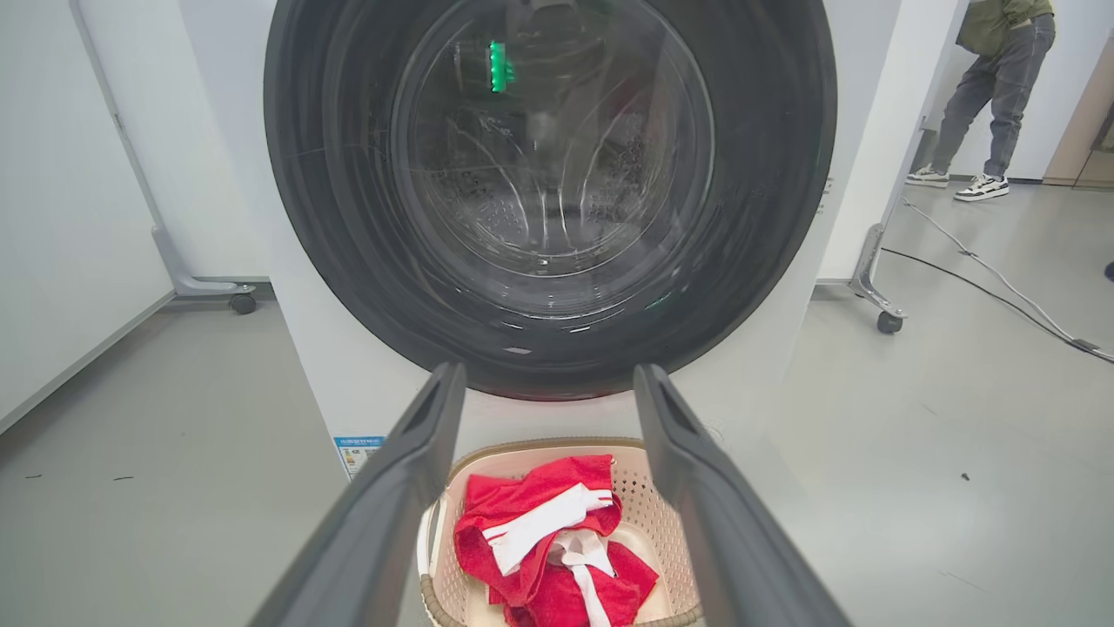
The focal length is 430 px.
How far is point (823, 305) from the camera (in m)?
1.117
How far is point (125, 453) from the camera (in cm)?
67.3
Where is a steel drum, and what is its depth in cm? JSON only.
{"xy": [558, 200], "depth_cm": 43.5}
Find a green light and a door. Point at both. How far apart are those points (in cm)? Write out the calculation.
Green light: pixel (496, 66), depth ≈ 36.3 cm
Door: pixel (330, 217), depth ≈ 35.7 cm
Offset in the image plane ≈ 19.0 cm
Depth offset = 36.3 - 35.7 = 0.6 cm
Total distance = √(offset in the image plane² + depth offset²) = √(19.0² + 0.6²) = 19.0 cm
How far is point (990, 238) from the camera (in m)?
1.612
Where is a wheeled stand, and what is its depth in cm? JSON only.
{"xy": [889, 313], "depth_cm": 98.3}
